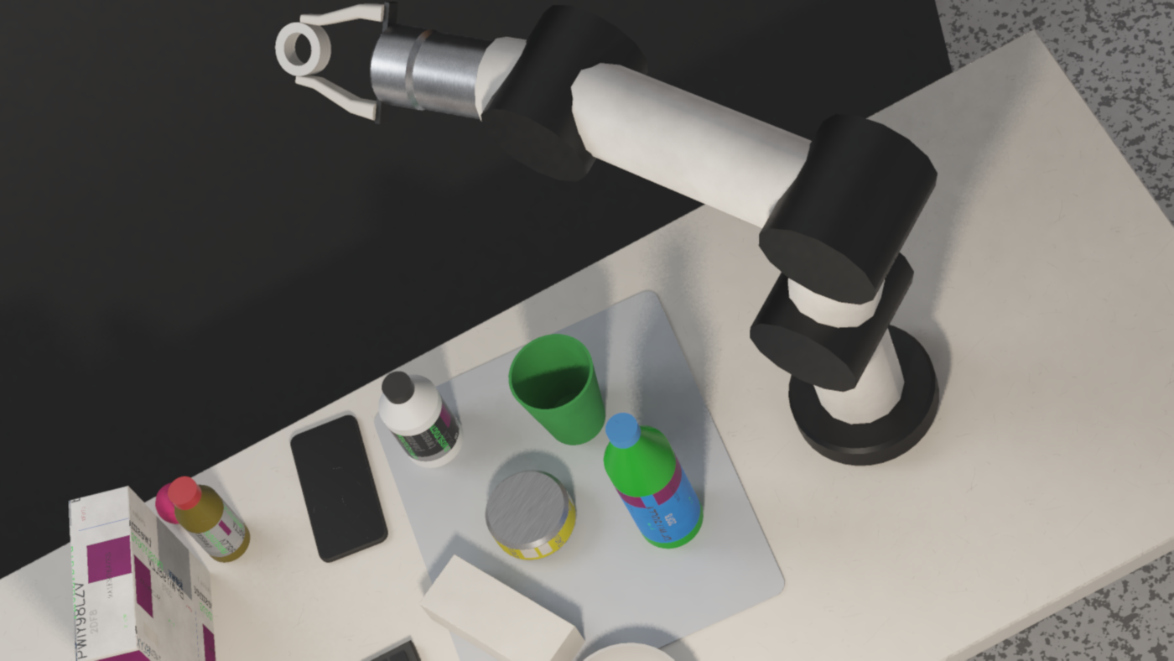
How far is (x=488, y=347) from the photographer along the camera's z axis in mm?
2729

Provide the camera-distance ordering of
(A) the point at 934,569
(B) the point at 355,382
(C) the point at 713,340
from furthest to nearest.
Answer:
(B) the point at 355,382 → (C) the point at 713,340 → (A) the point at 934,569

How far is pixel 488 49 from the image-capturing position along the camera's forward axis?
2.41m

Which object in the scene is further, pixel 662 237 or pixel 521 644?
pixel 662 237

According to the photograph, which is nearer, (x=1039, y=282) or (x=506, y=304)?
(x=1039, y=282)

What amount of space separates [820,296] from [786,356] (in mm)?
131

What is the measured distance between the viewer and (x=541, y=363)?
2.62 metres

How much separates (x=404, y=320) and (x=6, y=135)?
2.274 feet

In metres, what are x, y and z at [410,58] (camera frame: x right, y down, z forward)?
(-0.162, -0.250, 2.443)

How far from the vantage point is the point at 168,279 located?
3.06 m

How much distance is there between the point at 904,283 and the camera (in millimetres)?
2410

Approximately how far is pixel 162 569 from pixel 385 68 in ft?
1.73

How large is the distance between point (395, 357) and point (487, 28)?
0.58 m

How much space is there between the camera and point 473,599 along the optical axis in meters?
2.55

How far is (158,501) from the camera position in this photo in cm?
269.7

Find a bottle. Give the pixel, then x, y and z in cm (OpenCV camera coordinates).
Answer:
(651, 482), at (6.0, 14.0, 244.4)

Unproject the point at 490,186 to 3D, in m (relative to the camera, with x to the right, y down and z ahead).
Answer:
(-0.116, -0.172, 3.171)

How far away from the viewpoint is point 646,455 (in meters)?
2.43
